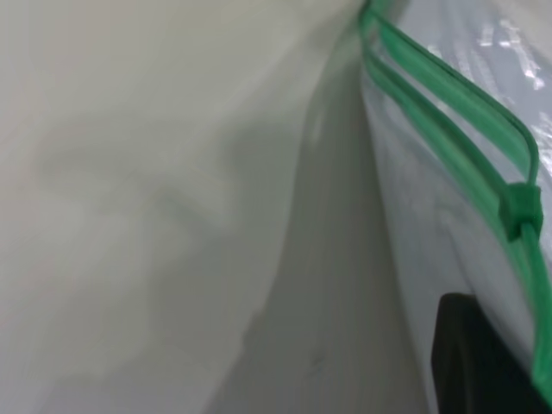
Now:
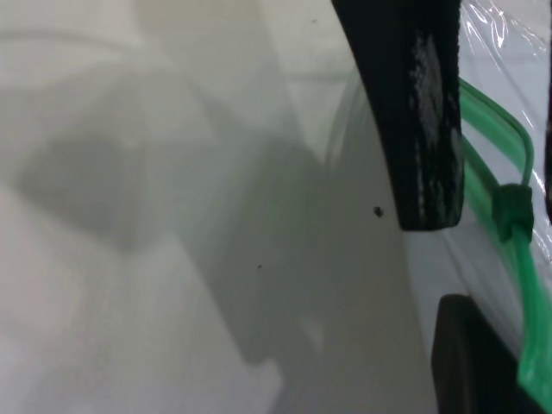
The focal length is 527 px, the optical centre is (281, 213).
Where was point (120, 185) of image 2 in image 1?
[325, 92]
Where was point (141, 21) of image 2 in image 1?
out of view
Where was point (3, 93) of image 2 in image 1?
out of view
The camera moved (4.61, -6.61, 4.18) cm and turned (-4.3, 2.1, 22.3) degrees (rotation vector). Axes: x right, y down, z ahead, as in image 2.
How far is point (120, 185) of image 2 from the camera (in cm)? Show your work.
Match in image 1: (325, 92)
Lens distortion: small
Corrected for the turn = (325, 92) rotated by (4.3, -2.1, -22.3) degrees = (249, 46)
Parallax in y = 46 − 185 = -139 px
Pixels from centre = 46 − 213 = -167 px
Depth = (focal length × move down − pixels from centre × move ahead) / parallax = (527 × (-6.61) − (-167) × 4.18) / (-139) = (-3483.47 − (-698.06)) / (-139) = -2785.41 / (-139) = 20.0 cm
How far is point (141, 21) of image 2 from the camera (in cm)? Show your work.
Match in image 1: out of view, so can't triangulate
Estimated depth ≈ 25.1 cm
